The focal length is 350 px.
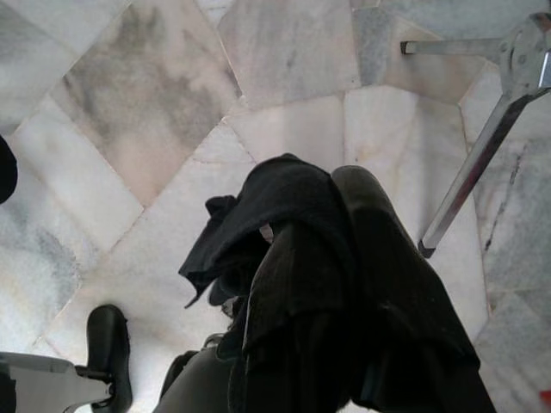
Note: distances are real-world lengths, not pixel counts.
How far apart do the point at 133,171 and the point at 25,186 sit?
0.206 meters

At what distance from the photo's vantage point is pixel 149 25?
0.695 metres

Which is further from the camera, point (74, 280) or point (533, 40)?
point (74, 280)

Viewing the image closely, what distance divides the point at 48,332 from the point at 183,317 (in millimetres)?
244

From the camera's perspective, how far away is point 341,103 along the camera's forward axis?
67.9 centimetres

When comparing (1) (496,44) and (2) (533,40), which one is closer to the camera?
(2) (533,40)

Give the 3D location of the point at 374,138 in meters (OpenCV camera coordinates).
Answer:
(0.190, -0.125, 0.672)

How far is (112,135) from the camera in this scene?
2.190 ft

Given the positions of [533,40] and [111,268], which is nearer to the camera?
[533,40]

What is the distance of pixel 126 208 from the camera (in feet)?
2.134

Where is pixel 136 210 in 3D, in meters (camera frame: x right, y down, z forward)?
(-0.261, 0.012, 0.650)

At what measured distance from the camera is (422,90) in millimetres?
684

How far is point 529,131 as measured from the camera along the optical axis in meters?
0.681

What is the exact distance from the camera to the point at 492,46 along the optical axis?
42.7 cm

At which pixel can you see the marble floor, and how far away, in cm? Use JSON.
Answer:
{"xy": [130, 103], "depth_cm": 67.5}

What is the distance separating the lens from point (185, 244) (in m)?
0.644

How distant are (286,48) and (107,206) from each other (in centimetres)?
46.0

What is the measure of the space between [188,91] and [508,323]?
0.741m
